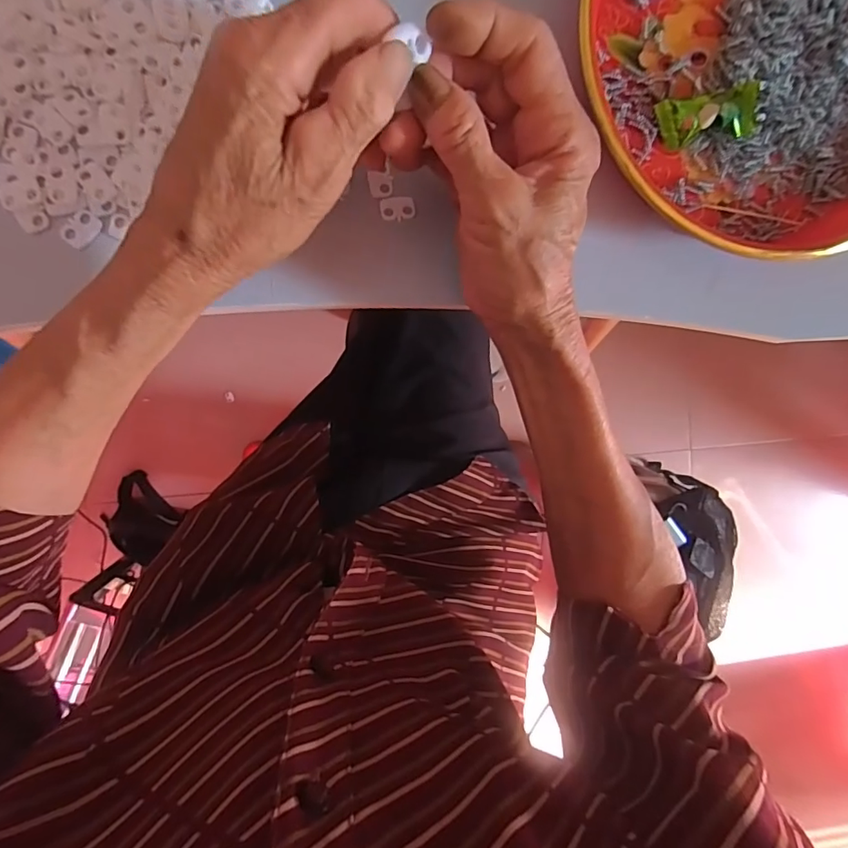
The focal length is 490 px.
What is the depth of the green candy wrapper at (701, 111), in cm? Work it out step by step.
Endpoints: (657, 129), (759, 106)
Physical size ≈ 5.6 cm
Apparent size = √((759 - 657)² + (129 - 106)²) = 105 px
Distance from the camera = focal length · physical size / apparent size = 490 · 5.6 / 105 = 26.1 cm
